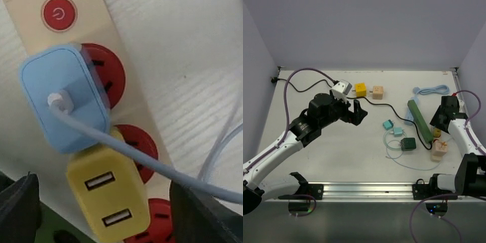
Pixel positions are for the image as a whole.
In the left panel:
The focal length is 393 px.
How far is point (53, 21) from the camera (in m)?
0.191
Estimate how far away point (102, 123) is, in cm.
15.9
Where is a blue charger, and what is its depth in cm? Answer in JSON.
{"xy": [52, 73], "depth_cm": 15.4}
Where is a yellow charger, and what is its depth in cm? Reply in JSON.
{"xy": [105, 197], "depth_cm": 16.4}
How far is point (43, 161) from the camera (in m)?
0.241
